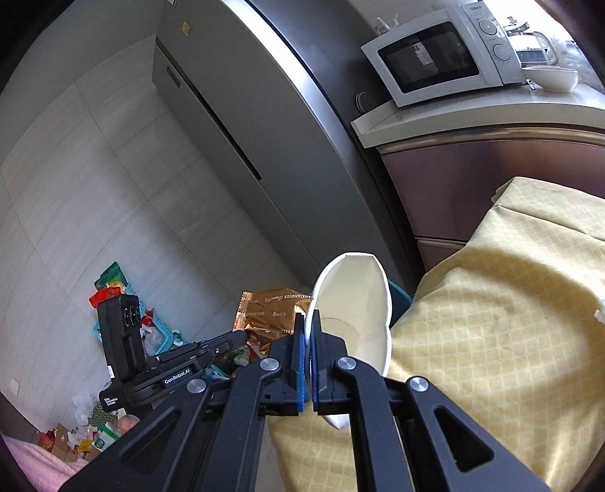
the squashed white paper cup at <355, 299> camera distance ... 5.6 in
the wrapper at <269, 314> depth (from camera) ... 9.2 in
